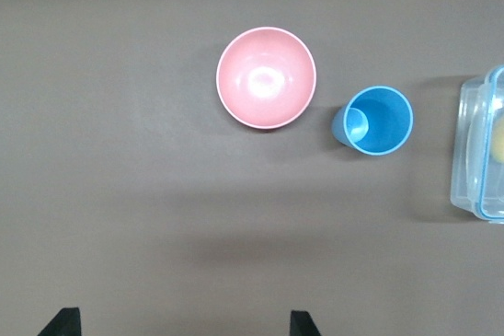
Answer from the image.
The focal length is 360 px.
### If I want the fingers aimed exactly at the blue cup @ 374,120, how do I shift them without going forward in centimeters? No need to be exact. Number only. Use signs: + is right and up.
[25, 12]

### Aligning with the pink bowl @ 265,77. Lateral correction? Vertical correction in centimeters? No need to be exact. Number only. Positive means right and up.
[9, 18]

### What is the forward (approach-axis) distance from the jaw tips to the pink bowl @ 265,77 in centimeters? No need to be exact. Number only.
38

